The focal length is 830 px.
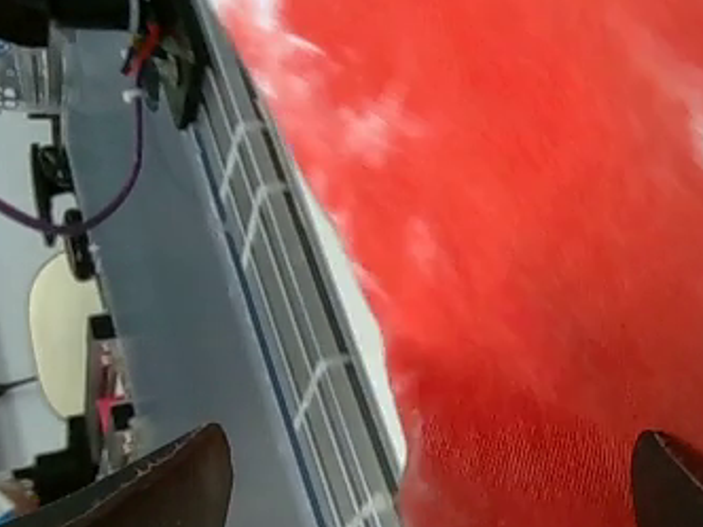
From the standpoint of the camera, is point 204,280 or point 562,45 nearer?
point 562,45

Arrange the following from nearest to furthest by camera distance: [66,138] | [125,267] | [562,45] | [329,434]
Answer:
[562,45] → [329,434] → [125,267] → [66,138]

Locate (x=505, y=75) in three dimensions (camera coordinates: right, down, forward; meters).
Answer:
(0.031, -0.037, 0.168)

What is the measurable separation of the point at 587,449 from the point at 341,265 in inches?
8.42

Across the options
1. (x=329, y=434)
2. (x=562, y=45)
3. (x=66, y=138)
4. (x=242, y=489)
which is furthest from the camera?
(x=66, y=138)

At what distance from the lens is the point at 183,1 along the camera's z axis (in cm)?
52.1

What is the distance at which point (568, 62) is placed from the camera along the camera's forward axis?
6.02 inches

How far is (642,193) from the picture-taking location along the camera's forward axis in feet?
0.454

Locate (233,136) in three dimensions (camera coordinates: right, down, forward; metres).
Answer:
(-0.063, -0.069, 0.481)

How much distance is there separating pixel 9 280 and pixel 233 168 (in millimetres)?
2257

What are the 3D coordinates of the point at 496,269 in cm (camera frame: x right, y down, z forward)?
(2.9, 0.1, 16.7)

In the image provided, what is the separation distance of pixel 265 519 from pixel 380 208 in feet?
1.186

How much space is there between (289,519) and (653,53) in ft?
1.262

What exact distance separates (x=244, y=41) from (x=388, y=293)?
3.41 inches

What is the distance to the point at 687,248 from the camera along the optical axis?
0.131 meters

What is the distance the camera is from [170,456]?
5.05 inches

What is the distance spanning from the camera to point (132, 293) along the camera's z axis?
83.6cm

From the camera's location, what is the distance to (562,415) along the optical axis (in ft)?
0.504

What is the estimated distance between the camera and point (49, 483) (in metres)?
1.047

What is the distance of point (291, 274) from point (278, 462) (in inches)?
4.56

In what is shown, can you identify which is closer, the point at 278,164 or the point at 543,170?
the point at 543,170

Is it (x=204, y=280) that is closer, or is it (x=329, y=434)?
(x=329, y=434)

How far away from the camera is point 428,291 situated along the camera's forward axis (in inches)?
7.12
